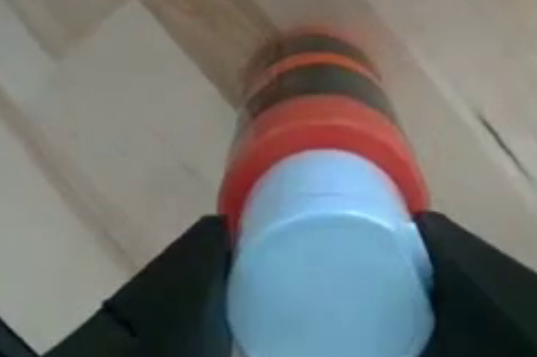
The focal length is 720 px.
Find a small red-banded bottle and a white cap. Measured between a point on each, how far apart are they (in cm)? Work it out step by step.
Small red-banded bottle: at (322, 199), depth ≈ 8.8 cm
White cap: at (331, 267), depth ≈ 8.7 cm
Difference in the image plane ≈ 0.8 cm
Depth difference = 8.8 - 8.7 = 0.1 cm
Straight-line distance = √(difference in the image plane² + depth difference²) = √(0.8² + 0.1²) = 0.8 cm
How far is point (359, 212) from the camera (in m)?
0.085
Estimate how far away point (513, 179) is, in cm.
18.6
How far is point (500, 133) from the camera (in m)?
0.182
